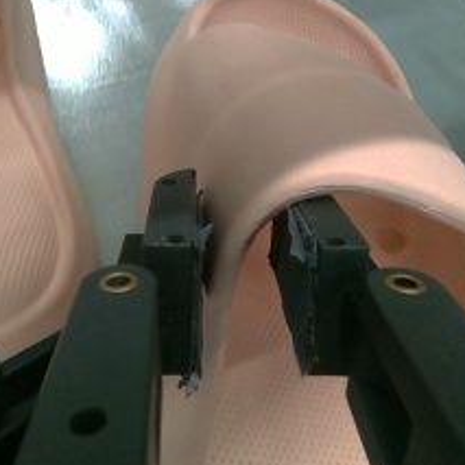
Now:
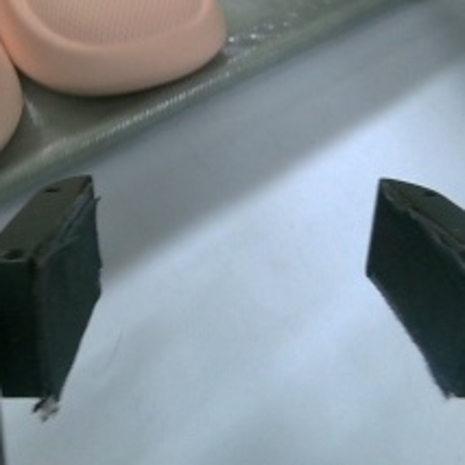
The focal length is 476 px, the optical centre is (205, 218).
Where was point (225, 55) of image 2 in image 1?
hidden
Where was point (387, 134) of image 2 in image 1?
hidden
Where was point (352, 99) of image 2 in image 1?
hidden
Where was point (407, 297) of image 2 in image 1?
on the gripper
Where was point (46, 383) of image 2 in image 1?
on the gripper
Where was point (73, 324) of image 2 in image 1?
on the gripper
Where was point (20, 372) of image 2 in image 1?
on the gripper
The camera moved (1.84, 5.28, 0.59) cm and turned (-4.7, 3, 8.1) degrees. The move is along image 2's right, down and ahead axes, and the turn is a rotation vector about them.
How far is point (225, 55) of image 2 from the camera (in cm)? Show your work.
In image 1: hidden, so can't triangulate
Depth: about 20.4 cm
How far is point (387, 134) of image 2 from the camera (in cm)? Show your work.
In image 1: hidden, so can't triangulate
Depth: about 19.8 cm
